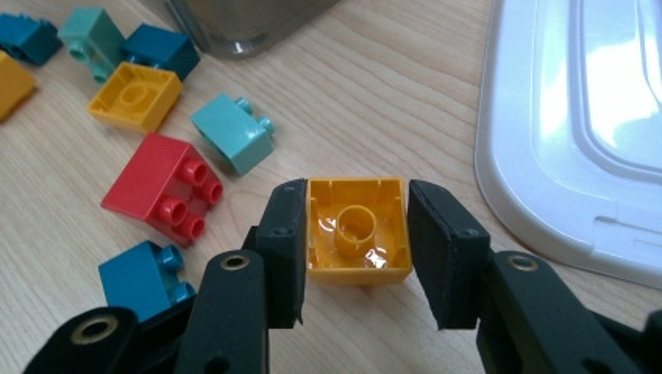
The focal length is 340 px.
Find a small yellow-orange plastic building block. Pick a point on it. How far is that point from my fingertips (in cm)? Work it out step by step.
Where the fingertips would meet: pixel (356, 206), depth ≈ 11.2 cm
Small yellow-orange plastic building block: pixel (359, 253), depth ≈ 9.4 cm
Ahead = object depth - fingertip depth = 9.4 - 11.2 = -1.8 cm
Right of the fingertips ≈ -0.1 cm
Down from the fingertips ≈ 1.2 cm
Straight-line distance = √(ahead² + right² + down²) = √((-1.8)² + (-0.1)² + 1.2²) = 2.2 cm
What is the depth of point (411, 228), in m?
0.093
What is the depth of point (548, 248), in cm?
12.0
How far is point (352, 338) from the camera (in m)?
0.115
